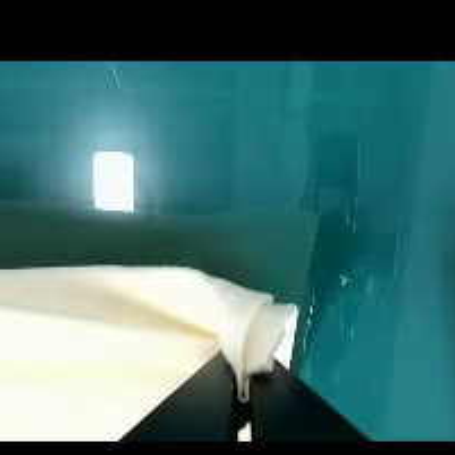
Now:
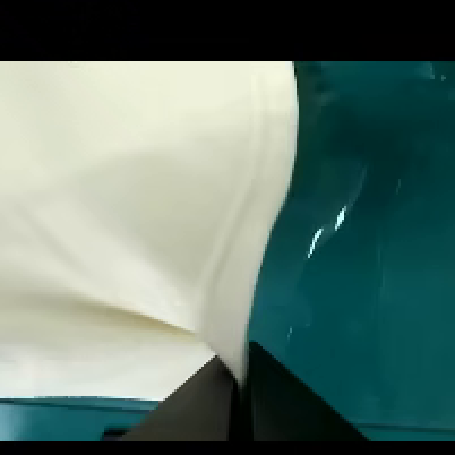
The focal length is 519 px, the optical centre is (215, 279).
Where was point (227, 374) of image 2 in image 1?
on the gripper
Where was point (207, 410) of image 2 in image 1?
on the gripper
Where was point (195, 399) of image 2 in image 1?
on the gripper
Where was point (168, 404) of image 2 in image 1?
on the gripper
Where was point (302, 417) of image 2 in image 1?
on the gripper
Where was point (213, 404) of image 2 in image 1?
on the gripper
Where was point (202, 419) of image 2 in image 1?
on the gripper
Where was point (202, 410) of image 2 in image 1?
on the gripper
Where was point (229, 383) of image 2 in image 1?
on the gripper
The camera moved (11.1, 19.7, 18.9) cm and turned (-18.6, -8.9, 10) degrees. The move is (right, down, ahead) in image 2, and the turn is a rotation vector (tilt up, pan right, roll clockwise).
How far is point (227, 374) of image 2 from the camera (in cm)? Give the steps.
Same point in image 1: it moves with the camera, so can't triangulate
Depth ≈ 13.8 cm
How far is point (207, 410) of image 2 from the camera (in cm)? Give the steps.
Same point in image 1: it moves with the camera, so can't triangulate
Depth ≈ 11.6 cm
